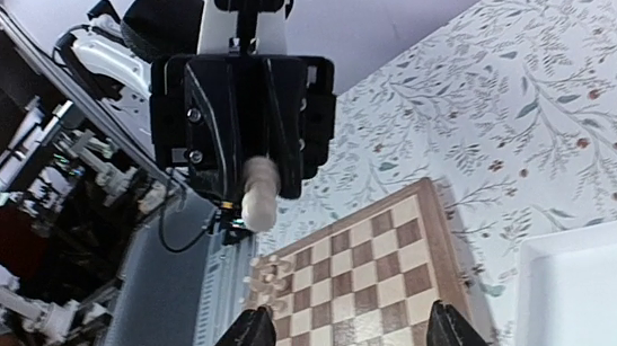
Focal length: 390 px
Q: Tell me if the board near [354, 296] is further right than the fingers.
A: Yes.
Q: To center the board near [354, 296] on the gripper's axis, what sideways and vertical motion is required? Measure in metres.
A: 0.013m right and 0.237m down.
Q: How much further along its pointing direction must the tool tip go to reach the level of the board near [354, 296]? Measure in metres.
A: About 0.206m.
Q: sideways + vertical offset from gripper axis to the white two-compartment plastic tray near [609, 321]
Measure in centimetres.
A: 21.0cm right and 14.7cm down.
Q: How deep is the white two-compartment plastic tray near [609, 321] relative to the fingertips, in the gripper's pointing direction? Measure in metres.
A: About 0.076m.
